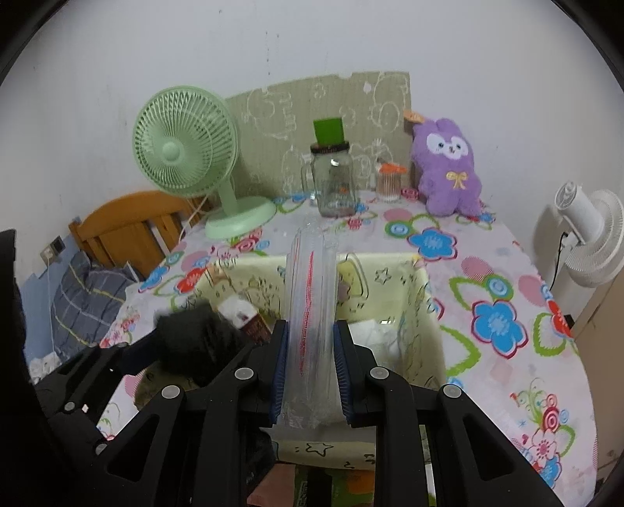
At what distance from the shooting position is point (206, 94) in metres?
0.276

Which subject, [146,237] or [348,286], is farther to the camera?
[146,237]

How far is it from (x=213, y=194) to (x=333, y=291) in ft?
1.988

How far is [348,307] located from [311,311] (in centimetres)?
10.9

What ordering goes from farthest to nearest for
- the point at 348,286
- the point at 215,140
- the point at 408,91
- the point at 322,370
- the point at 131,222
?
the point at 131,222 > the point at 408,91 > the point at 215,140 > the point at 348,286 > the point at 322,370

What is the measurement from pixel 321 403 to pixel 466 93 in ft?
2.033

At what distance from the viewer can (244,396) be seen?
0.070 metres

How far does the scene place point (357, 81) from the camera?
1.286ft

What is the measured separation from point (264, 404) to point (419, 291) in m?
0.135

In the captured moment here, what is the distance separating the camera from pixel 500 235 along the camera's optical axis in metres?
0.327

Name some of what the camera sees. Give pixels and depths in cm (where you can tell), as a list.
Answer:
- floral tablecloth (495,296): 23.8 cm
- clear plastic sleeve (312,296)

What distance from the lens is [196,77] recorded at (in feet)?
1.318

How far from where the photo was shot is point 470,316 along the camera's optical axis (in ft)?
0.751

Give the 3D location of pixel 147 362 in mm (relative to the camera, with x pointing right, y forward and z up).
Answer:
(-104, 119, -61)

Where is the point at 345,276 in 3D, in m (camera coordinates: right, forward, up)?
(0.030, 0.203, -0.008)

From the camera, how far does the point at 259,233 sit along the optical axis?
1.517 ft

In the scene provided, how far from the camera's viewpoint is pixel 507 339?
0.191 meters

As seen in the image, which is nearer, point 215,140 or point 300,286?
point 300,286
